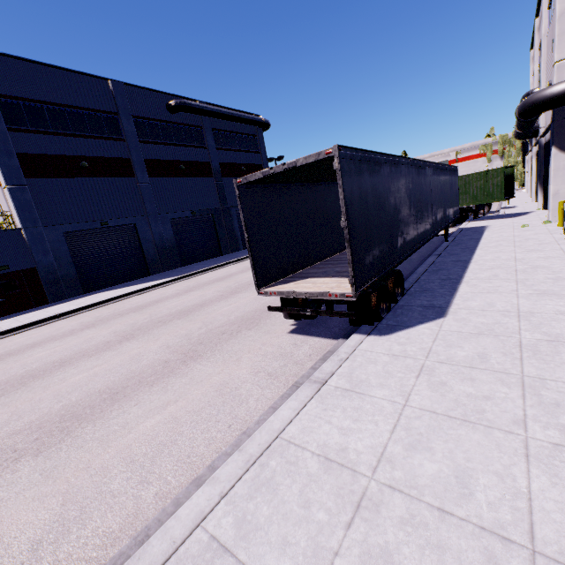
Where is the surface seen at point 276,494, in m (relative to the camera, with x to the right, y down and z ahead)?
(-0.06, 2.20, 2.92)

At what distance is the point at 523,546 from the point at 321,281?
5.28 m

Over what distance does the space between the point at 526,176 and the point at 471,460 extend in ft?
163

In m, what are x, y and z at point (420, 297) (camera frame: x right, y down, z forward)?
(3.77, 0.40, 7.70)

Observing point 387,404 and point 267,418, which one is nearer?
point 387,404

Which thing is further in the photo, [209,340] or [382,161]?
[209,340]

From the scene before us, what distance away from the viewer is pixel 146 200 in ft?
76.2

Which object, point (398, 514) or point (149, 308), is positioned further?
point (149, 308)

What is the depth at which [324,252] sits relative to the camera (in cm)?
984

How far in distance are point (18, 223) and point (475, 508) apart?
79.8 feet

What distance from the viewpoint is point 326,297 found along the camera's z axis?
600 cm

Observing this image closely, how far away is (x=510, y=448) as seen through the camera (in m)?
2.96

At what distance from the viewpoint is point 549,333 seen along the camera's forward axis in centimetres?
491

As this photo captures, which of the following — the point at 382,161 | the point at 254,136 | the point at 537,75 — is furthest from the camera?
the point at 254,136

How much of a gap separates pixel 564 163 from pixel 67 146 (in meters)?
29.3

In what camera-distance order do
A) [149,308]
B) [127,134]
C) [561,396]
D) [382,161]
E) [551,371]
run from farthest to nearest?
[127,134] > [149,308] > [382,161] > [551,371] > [561,396]

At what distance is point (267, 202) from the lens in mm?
7547

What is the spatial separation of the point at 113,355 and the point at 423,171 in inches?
459

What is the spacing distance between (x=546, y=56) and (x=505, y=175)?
7379mm

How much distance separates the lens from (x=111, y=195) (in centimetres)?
2142

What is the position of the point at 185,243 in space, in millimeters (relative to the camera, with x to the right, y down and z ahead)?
(-9143, -3716, 26719)

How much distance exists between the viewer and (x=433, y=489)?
270 cm

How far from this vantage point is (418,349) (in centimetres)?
516
